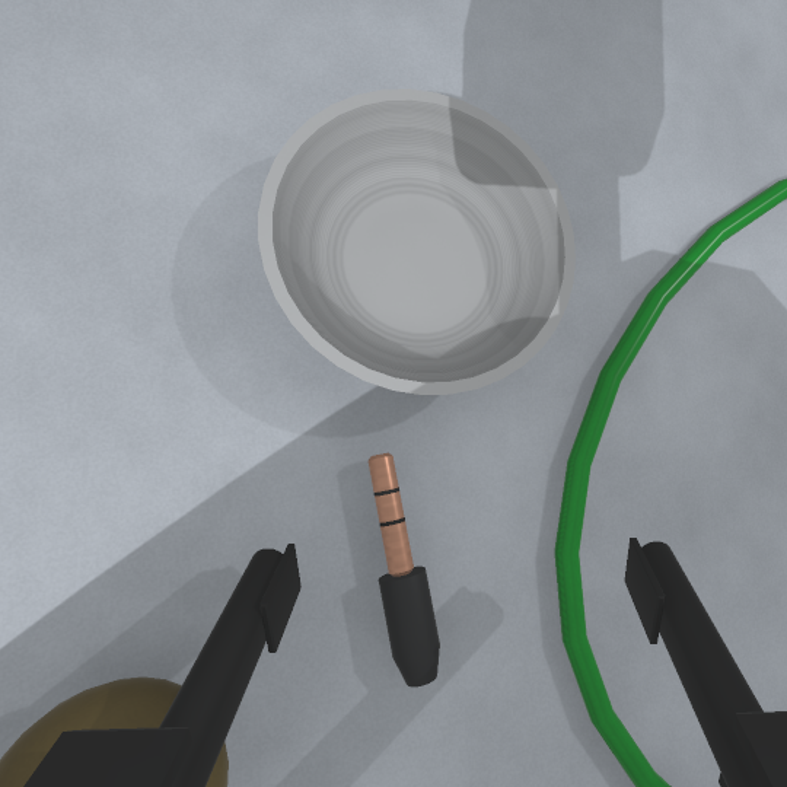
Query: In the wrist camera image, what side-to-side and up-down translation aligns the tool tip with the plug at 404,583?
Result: 14 mm left; 7 mm down
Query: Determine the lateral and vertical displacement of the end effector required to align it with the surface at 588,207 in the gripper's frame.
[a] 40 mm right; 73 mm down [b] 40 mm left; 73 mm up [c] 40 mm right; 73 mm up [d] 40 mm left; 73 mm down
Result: c
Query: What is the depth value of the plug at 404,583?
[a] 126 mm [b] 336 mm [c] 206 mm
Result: a
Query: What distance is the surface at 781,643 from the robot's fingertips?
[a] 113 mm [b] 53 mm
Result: a
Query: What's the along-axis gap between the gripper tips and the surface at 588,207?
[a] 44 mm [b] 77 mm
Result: b
